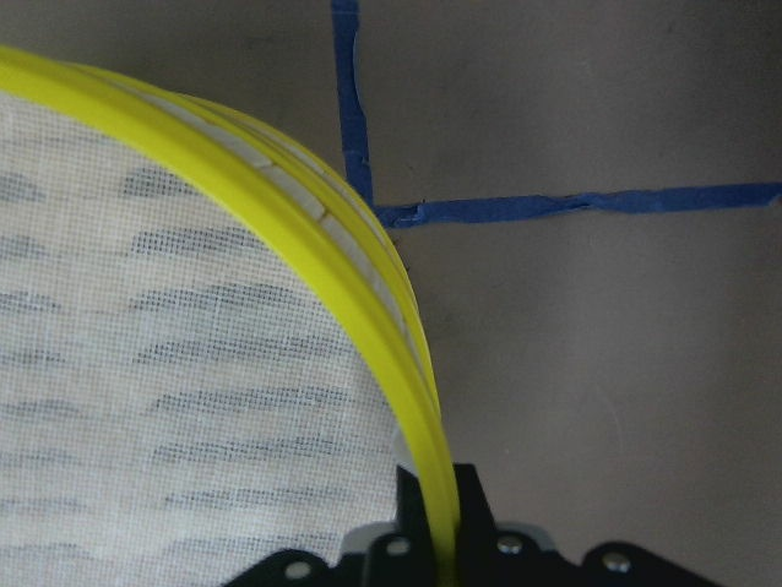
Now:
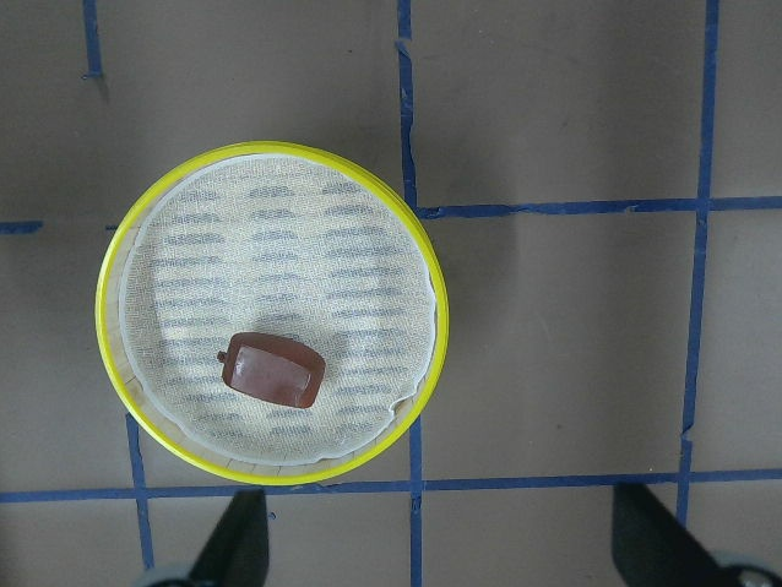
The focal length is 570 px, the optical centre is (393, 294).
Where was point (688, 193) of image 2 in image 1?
out of view
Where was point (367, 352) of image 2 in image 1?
hidden
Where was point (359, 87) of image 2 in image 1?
out of view
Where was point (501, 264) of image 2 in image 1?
[538, 308]
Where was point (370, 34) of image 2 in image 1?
out of view
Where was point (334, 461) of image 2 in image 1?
out of view
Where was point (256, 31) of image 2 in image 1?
out of view
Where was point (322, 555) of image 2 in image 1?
out of view
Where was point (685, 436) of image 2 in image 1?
out of view
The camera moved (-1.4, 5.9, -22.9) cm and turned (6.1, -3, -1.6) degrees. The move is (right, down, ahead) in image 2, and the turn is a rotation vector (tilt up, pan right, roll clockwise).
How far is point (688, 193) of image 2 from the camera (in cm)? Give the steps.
Same point in image 1: out of view, so can't triangulate
Depth ≈ 46.2 cm
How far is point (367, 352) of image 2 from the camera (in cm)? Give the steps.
Same point in image 1: hidden, so can't triangulate
Depth ≈ 39.4 cm
